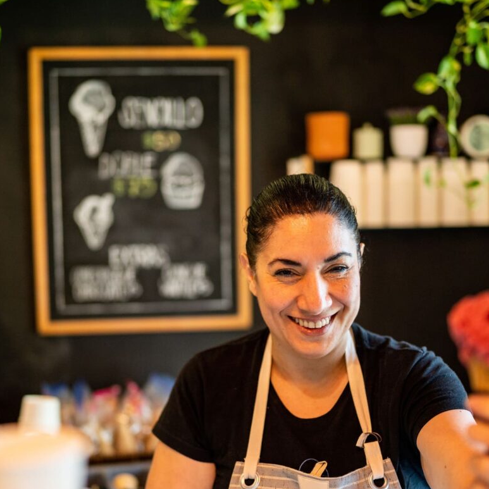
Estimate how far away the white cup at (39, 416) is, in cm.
241.6
